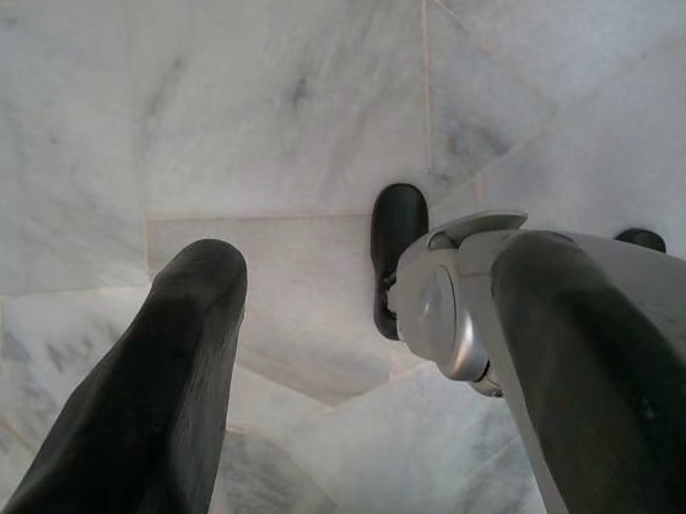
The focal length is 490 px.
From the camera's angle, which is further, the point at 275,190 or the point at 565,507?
the point at 275,190

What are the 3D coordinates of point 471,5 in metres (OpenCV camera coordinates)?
(0.152, -0.297, 0.578)

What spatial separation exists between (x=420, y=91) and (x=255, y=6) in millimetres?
223

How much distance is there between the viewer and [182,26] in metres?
0.59

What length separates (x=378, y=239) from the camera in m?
0.59

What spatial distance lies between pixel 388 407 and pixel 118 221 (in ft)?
1.38

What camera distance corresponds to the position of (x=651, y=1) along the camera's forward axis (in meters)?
0.58

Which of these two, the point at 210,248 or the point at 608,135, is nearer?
the point at 210,248

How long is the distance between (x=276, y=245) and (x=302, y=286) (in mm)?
60

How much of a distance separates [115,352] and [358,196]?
0.56 meters

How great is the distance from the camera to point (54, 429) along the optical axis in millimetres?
67

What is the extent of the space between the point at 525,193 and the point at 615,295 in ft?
1.85

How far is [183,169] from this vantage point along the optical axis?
0.62 meters

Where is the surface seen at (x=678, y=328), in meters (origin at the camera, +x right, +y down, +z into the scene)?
(0.065, 0.014, 0.098)

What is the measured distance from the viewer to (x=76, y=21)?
59.2 cm

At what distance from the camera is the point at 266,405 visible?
0.65 meters

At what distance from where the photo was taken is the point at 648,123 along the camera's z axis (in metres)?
0.59

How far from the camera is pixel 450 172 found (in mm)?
604

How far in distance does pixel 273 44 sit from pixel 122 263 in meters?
0.33

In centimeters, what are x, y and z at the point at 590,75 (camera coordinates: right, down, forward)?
(29.4, -21.6, 58.6)

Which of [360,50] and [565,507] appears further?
[360,50]
